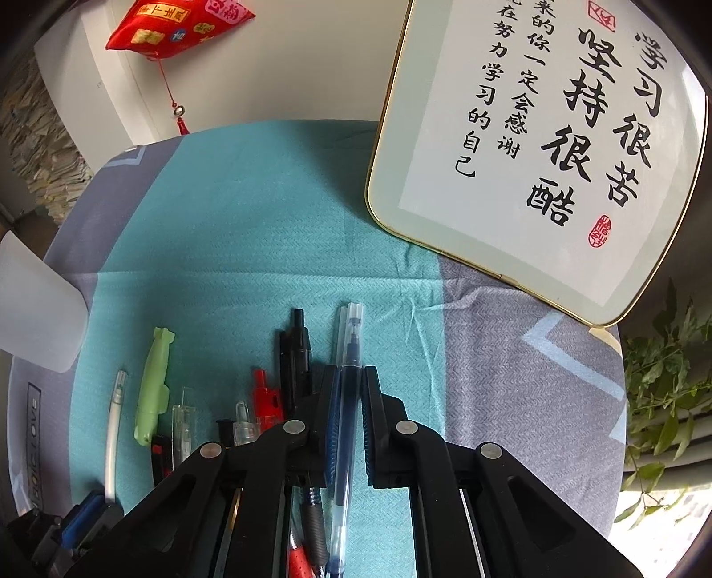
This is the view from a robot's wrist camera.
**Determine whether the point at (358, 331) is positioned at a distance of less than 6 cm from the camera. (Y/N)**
N

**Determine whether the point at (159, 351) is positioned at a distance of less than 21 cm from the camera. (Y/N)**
Y

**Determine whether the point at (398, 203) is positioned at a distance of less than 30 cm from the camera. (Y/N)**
Y

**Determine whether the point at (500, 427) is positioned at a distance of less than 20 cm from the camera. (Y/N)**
Y

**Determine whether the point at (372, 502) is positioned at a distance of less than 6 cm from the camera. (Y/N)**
N

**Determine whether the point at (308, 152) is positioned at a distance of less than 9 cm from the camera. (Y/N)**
N

